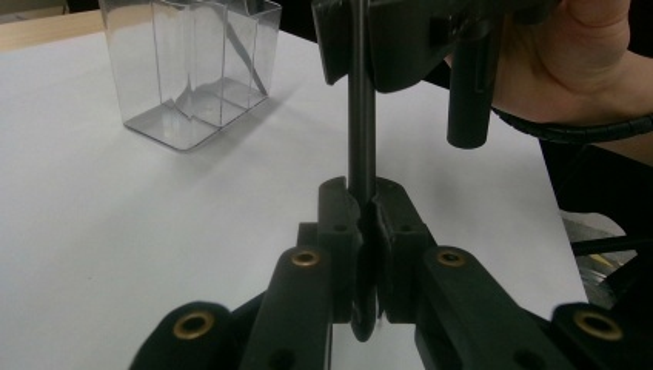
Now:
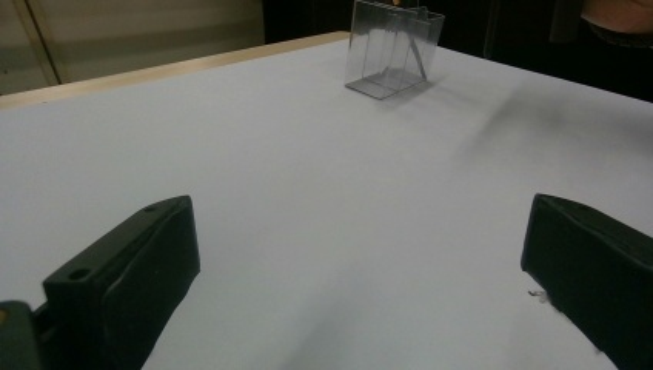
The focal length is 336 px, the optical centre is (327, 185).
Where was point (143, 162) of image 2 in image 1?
out of view
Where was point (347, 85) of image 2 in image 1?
[127, 124]
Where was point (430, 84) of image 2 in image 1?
[273, 104]
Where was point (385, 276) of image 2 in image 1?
out of view
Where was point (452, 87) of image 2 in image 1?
[304, 107]
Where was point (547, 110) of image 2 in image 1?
[421, 137]
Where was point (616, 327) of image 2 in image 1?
on the gripper
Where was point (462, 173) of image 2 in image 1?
hidden
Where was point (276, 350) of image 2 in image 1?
out of view
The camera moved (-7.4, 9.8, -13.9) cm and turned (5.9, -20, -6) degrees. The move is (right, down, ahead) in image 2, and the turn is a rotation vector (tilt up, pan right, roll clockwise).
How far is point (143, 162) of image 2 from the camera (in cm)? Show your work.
Match in image 1: out of view, so can't triangulate
Estimated depth ≈ 26.1 cm
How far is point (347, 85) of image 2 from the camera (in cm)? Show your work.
Match in image 1: (127, 124)
Lens distortion: small
Without the rotation = (127, 124) rotated by (-5.9, 20, 6) degrees = (269, 153)
Disparity in x = 269 − 347 = -78 px
Pixels from centre = 269 − 327 = -58 px
Depth = (focal length × move right − pixels from centre × move ahead) / disparity = (336 × (-7.4) − (-58) × (-13.9)) / (-78) = (-2486.4 − 806.2) / (-78) = -3292.6 / (-78) = 42.2 cm
